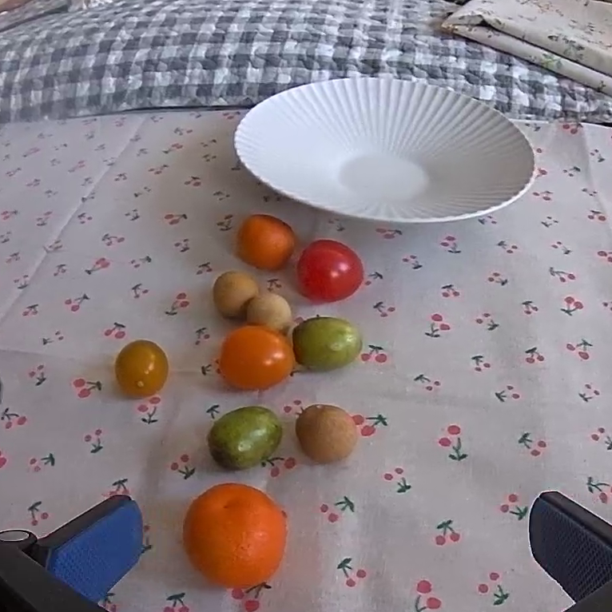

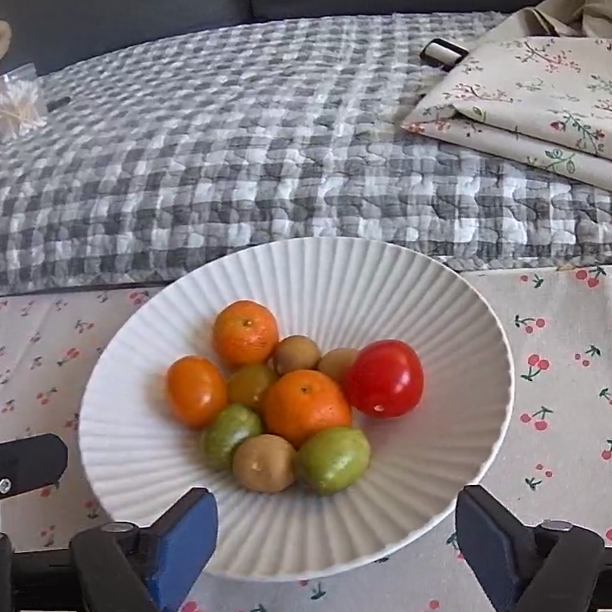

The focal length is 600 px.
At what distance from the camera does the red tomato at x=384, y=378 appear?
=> 10.9 inches
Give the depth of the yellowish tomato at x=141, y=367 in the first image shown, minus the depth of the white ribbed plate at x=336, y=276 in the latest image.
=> -2.2 inches
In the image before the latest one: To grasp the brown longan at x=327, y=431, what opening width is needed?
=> 1.1 inches
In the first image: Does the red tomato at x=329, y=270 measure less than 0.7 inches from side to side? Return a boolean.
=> false
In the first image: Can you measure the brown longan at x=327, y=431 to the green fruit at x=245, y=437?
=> 1.4 inches
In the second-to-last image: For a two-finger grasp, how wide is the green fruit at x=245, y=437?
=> 1.4 inches
